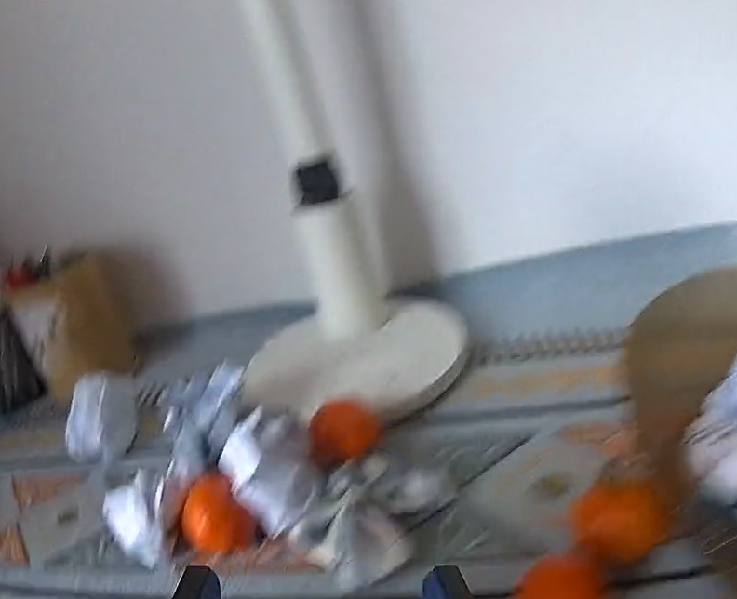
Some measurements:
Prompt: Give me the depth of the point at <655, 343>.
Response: Depth: 25.7 cm.

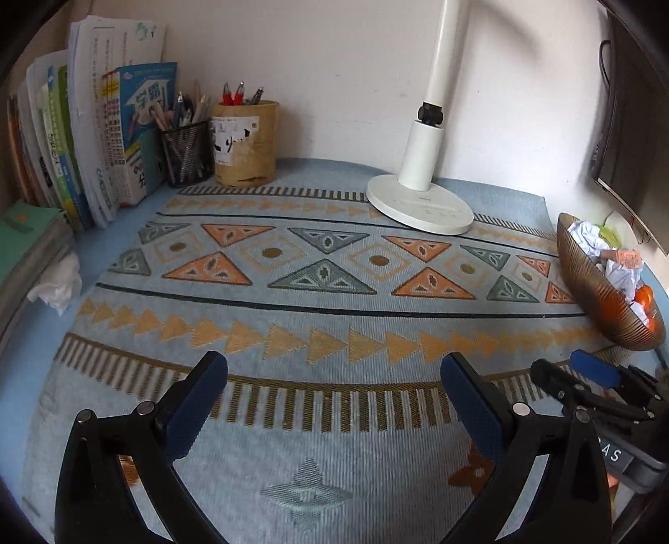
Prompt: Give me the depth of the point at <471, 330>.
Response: Depth: 18.4 cm.

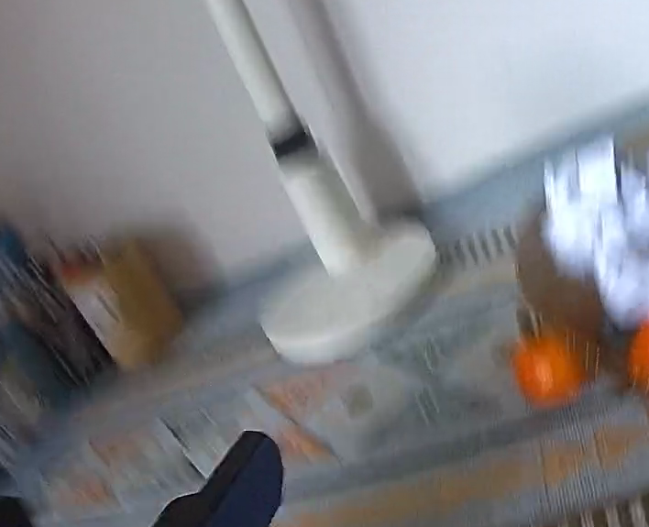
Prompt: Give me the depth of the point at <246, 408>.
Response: Depth: 41.6 cm.

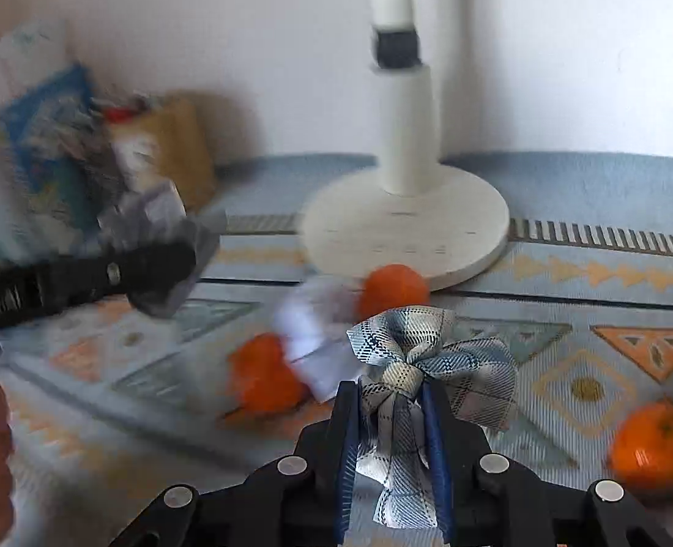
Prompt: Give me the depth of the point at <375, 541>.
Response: Depth: 12.9 cm.

